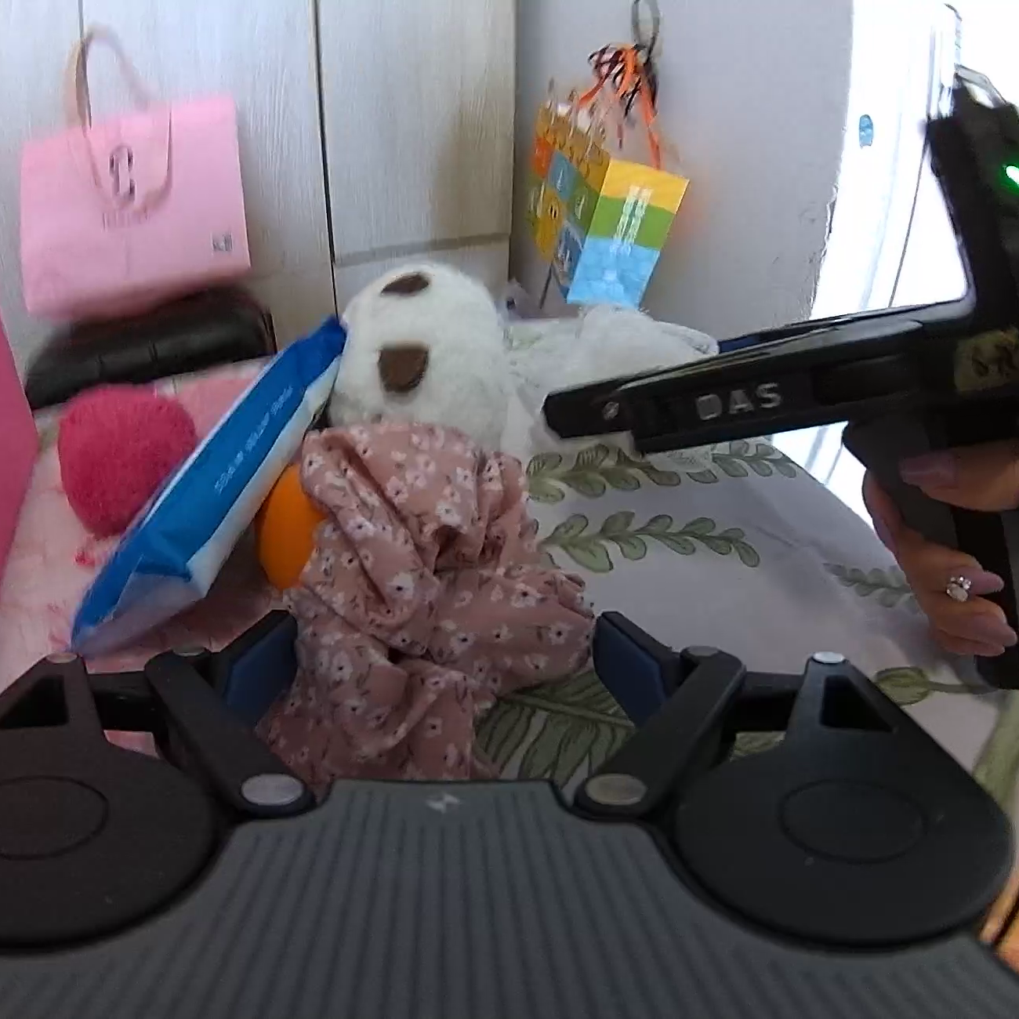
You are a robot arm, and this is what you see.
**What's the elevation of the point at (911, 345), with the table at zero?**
around 105 millimeters

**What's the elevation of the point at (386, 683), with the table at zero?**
around 32 millimeters

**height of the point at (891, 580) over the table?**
around 0 millimeters

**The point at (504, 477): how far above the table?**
around 46 millimeters

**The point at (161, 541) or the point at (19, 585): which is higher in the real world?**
the point at (161, 541)

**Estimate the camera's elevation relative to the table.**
around 141 millimeters

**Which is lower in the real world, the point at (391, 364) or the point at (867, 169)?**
the point at (391, 364)

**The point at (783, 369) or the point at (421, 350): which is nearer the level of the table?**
the point at (421, 350)

